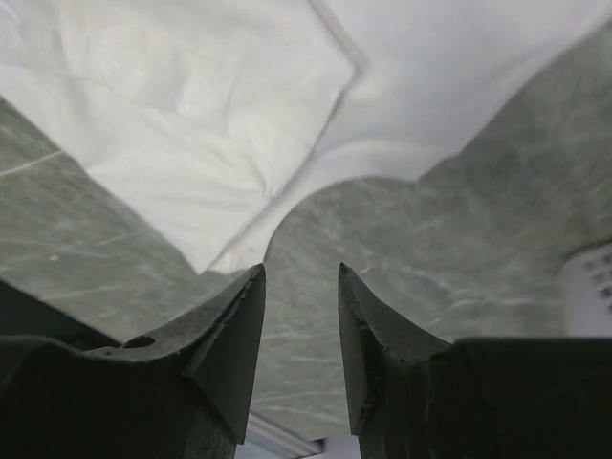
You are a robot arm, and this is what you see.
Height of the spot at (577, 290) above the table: 3.6 centimetres
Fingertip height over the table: 10.4 centimetres
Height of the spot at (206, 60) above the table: 0.0 centimetres
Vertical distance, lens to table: 20.3 centimetres
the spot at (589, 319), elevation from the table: 6.0 centimetres
